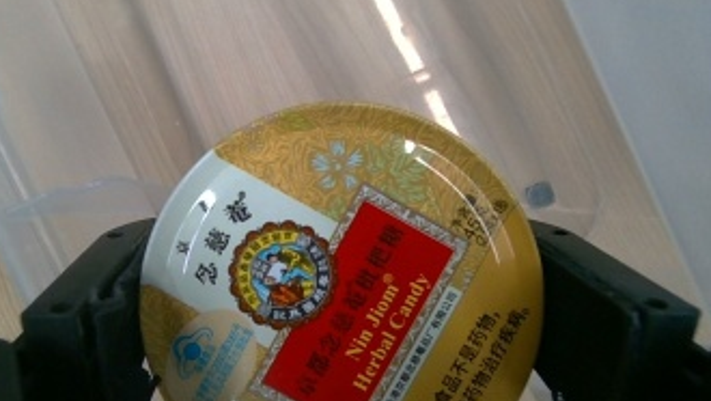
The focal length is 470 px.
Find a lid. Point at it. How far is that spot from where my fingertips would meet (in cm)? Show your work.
Where the fingertips would meet: at (327, 238), depth ≈ 11.2 cm
Lid: at (343, 270), depth ≈ 7.3 cm
Forward = object depth − fingertip depth = 7.3 − 11.2 = -3.9 cm
Right of the fingertips ≈ -0.1 cm
Down from the fingertips ≈ 0.3 cm
Distance = √(forward² + right² + down²) = √((-3.9)² + (-0.1)² + 0.3²) = 3.9 cm
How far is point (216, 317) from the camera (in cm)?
7.4
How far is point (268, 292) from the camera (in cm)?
7.3
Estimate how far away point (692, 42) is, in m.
0.199
